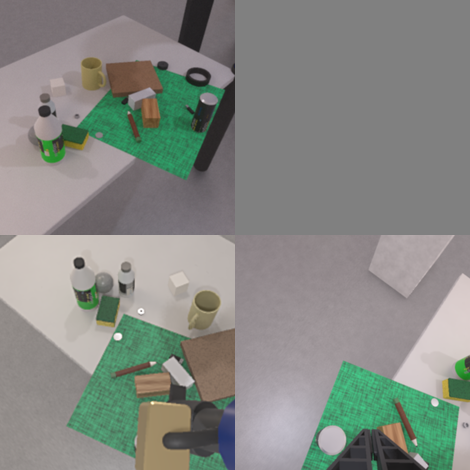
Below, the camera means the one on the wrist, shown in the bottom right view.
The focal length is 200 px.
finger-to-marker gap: 0.43 meters
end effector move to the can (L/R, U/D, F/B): left by 0.06 meters, down by 0.13 meters, forward by 0.20 meters
